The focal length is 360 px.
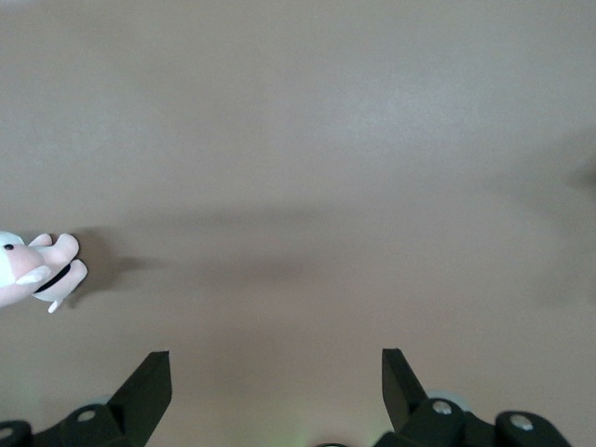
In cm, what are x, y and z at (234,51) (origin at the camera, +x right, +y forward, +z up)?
(-10.6, 57.3, 27.7)

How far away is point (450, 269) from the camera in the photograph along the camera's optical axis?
1.974 feet

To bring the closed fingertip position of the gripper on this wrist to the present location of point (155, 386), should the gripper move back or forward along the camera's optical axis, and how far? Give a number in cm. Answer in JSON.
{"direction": "back", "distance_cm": 3.0}

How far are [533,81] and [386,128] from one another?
0.224 meters

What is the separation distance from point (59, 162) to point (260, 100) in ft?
1.251

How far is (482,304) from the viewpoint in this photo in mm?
607

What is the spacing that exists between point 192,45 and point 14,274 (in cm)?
44.5

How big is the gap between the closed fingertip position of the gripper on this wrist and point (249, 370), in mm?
561

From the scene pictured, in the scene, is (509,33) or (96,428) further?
(509,33)

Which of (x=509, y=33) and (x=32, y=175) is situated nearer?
(x=509, y=33)

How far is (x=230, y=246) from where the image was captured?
63.4 cm

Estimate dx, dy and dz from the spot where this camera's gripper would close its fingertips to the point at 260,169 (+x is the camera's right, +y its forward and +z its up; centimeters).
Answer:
(-5.6, 44.0, 15.3)

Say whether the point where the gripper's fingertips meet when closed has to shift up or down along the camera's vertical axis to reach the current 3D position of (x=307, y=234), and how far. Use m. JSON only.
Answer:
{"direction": "up", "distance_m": 0.044}

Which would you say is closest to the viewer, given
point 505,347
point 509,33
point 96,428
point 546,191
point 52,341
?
point 96,428

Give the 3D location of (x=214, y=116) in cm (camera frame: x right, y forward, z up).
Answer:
(-14.2, 59.6, 17.9)

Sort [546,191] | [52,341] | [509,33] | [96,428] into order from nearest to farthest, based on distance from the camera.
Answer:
[96,428] < [509,33] < [546,191] < [52,341]

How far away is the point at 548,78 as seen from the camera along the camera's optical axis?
532 mm

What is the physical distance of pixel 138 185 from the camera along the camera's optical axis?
631mm

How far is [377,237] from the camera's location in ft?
1.983

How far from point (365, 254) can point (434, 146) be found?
206 millimetres

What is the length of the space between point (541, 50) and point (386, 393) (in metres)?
0.597

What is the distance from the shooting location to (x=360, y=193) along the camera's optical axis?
59.4cm

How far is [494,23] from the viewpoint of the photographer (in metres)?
0.526

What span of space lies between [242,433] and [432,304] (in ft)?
1.459

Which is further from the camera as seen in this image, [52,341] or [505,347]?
[52,341]

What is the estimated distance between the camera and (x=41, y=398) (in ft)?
2.417

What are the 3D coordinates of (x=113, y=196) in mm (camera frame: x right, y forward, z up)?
(-334, 640, 52)
